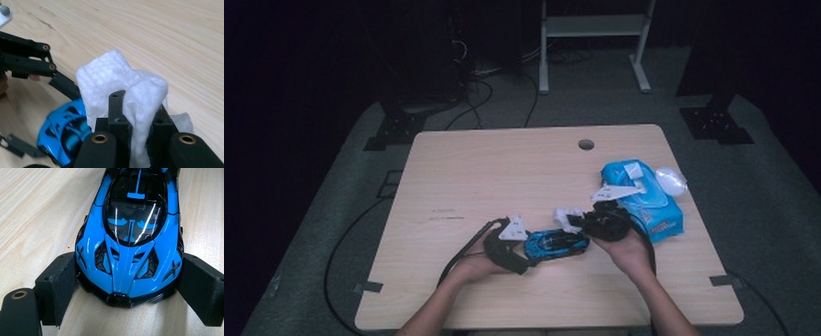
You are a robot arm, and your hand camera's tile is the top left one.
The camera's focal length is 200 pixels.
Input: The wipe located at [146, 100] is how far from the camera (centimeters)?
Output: 7.7 cm
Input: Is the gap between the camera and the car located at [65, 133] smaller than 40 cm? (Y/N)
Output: Y
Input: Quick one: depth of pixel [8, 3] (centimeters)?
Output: 43.6 cm
